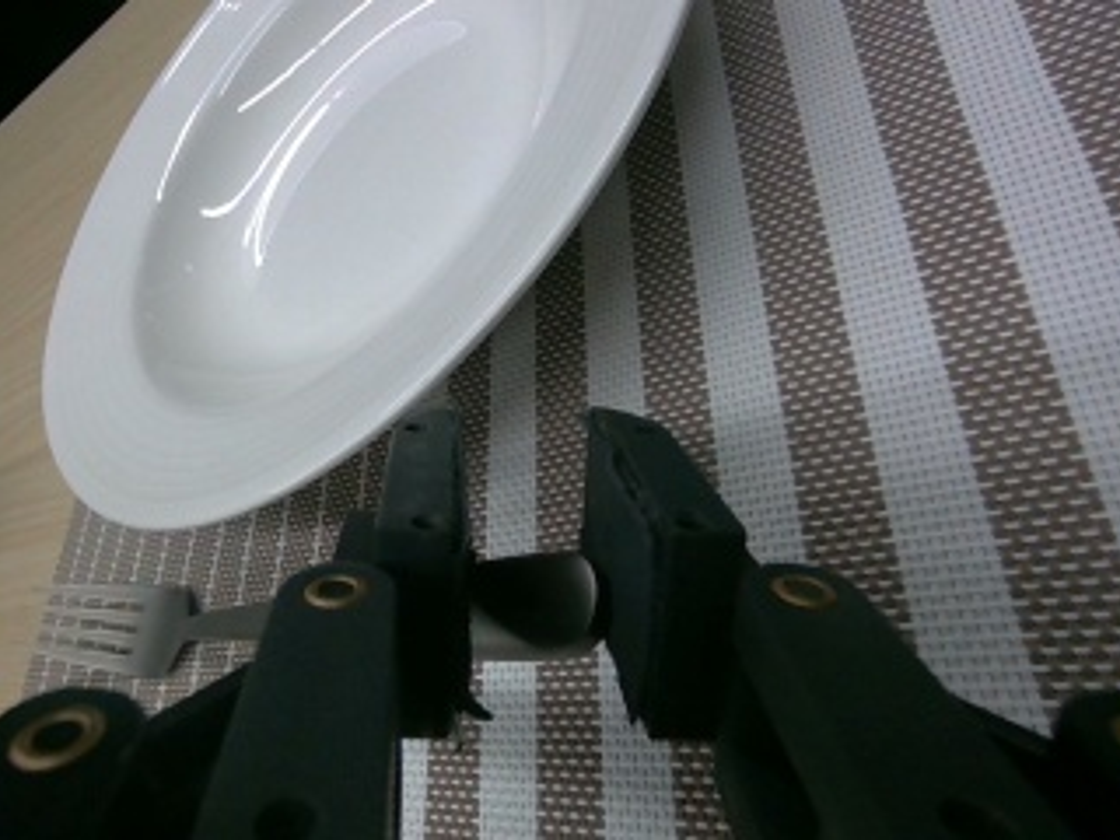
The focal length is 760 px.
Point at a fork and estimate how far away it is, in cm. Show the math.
Location: (127, 624)
Endpoints: (154, 586), (154, 677)
Span in pixels = 677 - 586 = 91 px
True span ≈ 2.3 cm
Depth = focal length × true span / span in pixels = 760 × 2.3 / 91 = 19.2 cm
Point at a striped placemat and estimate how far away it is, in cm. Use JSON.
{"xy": [869, 281], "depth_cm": 12.0}
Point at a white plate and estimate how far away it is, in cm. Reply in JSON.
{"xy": [362, 159], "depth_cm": 21.9}
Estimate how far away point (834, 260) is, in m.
0.12
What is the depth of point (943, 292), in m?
0.11
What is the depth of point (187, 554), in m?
0.21
